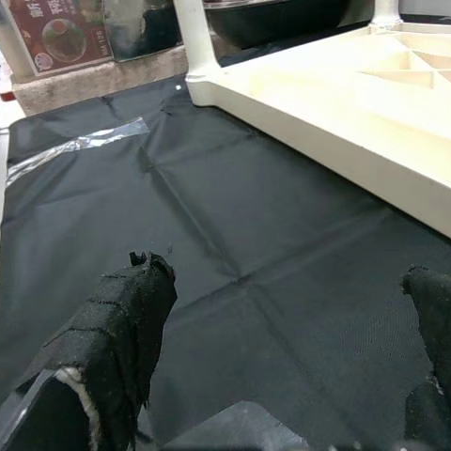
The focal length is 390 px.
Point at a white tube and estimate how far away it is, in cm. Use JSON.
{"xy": [386, 16], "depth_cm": 59.0}
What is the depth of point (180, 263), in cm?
24.4
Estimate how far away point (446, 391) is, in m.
0.08
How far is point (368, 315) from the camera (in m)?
0.19
